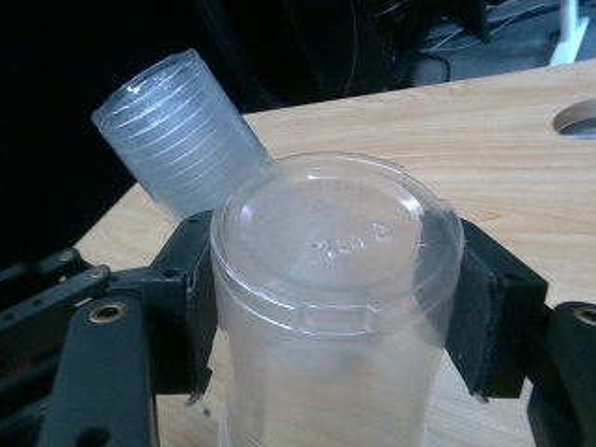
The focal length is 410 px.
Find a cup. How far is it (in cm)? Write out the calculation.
Pixel: (336, 237)
Opposite edges: (216, 299), (451, 299)
Apparent span = 451 - 216 = 235 px
True span ≈ 4.5 cm
Distance from the camera = focal length · true span / apparent span = 410 · 4.5 / 235 = 7.9 cm
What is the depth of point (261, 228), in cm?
8.4
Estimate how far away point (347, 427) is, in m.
0.081
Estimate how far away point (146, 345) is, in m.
0.060
